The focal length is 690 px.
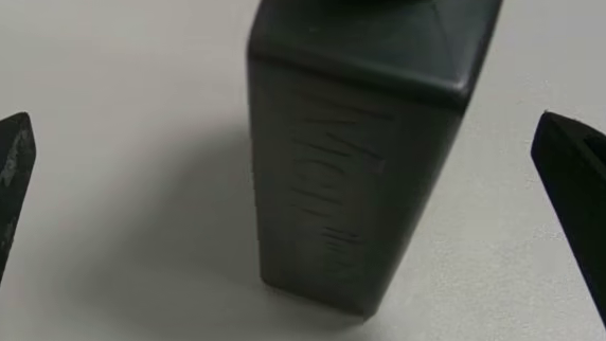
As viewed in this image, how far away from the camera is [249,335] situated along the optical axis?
7.39 inches

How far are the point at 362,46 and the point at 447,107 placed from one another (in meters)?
0.015

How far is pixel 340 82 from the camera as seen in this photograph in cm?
10.3

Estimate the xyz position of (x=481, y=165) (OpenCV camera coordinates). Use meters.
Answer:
(0.054, -0.002, 0.217)

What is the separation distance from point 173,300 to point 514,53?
140mm

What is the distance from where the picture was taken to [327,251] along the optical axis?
0.159 metres

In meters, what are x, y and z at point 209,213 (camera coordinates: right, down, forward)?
(-0.029, 0.013, 0.205)

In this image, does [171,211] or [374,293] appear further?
[171,211]

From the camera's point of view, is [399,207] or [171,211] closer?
[399,207]

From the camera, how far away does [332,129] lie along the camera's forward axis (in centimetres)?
11.4

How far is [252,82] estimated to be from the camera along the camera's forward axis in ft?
0.360

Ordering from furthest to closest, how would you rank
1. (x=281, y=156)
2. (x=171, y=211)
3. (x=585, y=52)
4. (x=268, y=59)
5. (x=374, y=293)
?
1. (x=585, y=52)
2. (x=171, y=211)
3. (x=374, y=293)
4. (x=281, y=156)
5. (x=268, y=59)

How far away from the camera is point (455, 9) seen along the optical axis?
10.7 centimetres

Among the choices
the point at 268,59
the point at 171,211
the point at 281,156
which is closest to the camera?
the point at 268,59

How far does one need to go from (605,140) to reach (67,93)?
0.560 feet

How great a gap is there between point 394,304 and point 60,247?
0.098 m

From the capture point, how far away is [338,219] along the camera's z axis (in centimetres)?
14.3

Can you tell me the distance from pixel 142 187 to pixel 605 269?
13.9 centimetres

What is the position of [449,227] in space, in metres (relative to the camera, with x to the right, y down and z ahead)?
(0.042, 0.016, 0.207)

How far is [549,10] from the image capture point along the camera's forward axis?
249 mm

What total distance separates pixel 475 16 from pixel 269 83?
3.3 centimetres

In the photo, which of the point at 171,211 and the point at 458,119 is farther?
the point at 171,211

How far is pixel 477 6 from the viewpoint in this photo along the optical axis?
4.23 inches
